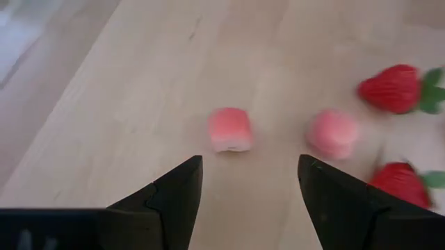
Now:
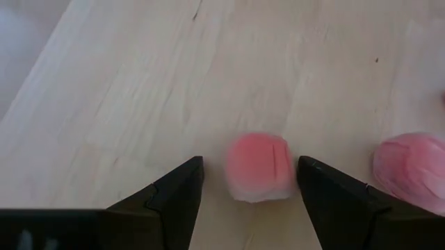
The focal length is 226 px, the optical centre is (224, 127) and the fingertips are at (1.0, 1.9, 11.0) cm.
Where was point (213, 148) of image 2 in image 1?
[199, 122]
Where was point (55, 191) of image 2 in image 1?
[91, 151]
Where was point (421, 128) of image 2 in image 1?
[339, 107]
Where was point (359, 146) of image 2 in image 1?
[298, 118]
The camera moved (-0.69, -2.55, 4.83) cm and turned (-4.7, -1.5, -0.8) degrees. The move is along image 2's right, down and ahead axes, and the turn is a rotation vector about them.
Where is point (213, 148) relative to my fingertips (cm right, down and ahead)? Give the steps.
Same point in image 1: (199, 122)
Lens distortion: small
Corrected for the turn = (199, 122) rotated by (4.7, 1.5, 0.8) degrees = (205, 103)
Shift in y = 103 - 148 = -45 px
Pixels from centre = 103 - 127 = -24 px
Depth = (focal length * move down - pixels from centre * move ahead) / shift = (226 * (-2.55) - (-24) * 4.83) / (-45) = (-576.3 - (-115.92)) / (-45) = -460.38 / (-45) = 10.2 cm
Right of the camera = (x - centre x) * depth / focal length = (213 - 224) * 10.2 / 226 = -0.5 cm
Down from the camera = (y - centre y) * depth / focal length = (148 - 127) * 10.2 / 226 = 0.9 cm
From the fingertips = (right, down, depth) - fingertips = (-0.5, 0.9, 10.2) - (1.0, 1.9, 11.0) = (-1.5, -1.0, -0.8) cm
Is that point where the fingertips would close? maybe
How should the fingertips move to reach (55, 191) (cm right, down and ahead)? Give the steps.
Same point in image 1: (91, 151)
Lens distortion: small
Corrected for the turn = (91, 151) rotated by (4.7, 1.5, 0.8) degrees = (99, 130)
Shift in y = 130 - 191 = -61 px
Pixels from centre = 130 - 127 = 3 px
Depth = (focal length * move down - pixels from centre * move ahead) / shift = (226 * (-2.55) - 3 * 4.83) / (-61) = (-576.3 - 14.49) / (-61) = -590.79 / (-61) = 9.7 cm
Right of the camera = (x - centre x) * depth / focal length = (55 - 224) * 9.7 / 226 = -7.3 cm
Down from the camera = (y - centre y) * depth / focal length = (191 - 127) * 9.7 / 226 = 2.7 cm
From the fingertips = (right, down, depth) - fingertips = (-7.3, 2.7, 9.7) - (1.0, 1.9, 11.0) = (-8.3, 0.8, -1.3) cm
Is that point where the fingertips would close? no
